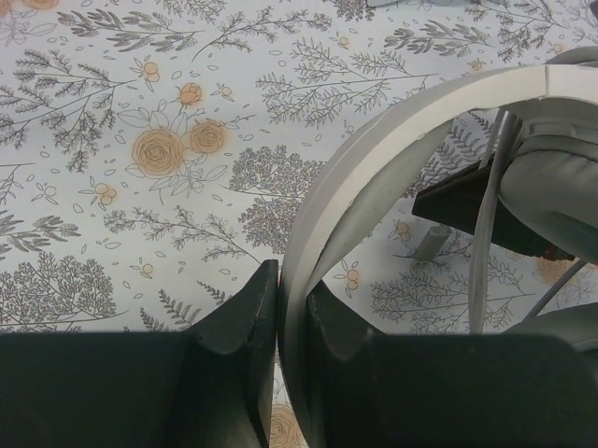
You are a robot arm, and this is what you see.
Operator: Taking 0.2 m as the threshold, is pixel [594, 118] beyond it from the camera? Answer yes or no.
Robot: no
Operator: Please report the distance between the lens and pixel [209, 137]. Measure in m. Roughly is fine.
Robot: Approximately 0.30 m.
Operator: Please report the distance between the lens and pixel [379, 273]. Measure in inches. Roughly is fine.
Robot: Roughly 12 in.
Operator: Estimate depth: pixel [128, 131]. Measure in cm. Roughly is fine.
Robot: 29 cm or so.
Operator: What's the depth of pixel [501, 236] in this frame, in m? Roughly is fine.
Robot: Around 0.24 m.
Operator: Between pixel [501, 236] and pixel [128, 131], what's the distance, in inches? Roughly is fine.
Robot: It's about 11 in.
